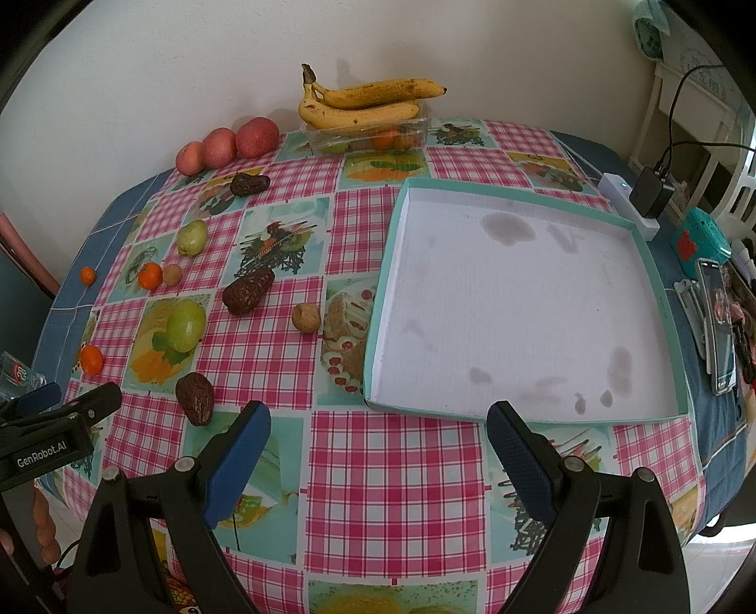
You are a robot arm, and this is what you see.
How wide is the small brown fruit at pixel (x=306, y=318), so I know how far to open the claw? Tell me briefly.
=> 2.5 cm, roughly.
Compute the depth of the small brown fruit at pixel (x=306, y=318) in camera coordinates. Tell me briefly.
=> Close to 22.5 cm.
